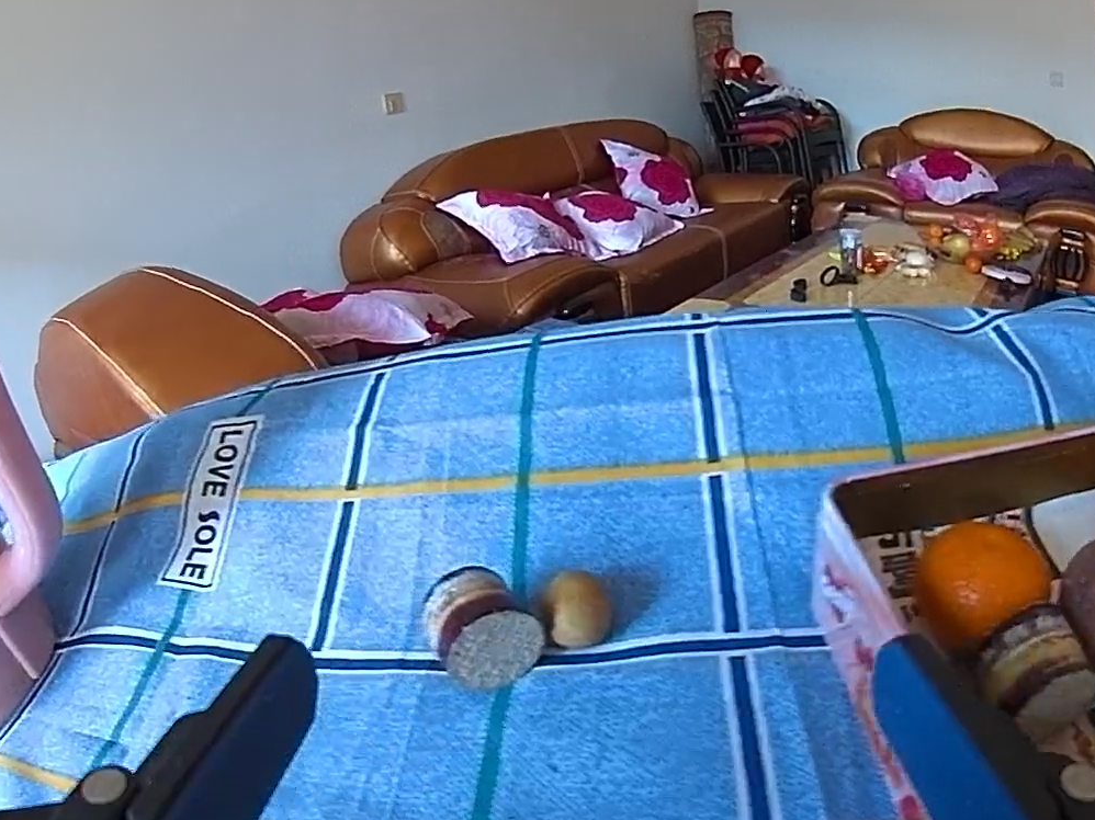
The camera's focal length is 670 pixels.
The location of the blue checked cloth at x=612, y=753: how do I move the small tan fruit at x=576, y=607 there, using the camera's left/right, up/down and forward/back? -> Right: 1 cm, down: 4 cm and back: 3 cm
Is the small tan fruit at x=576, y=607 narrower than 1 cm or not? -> No
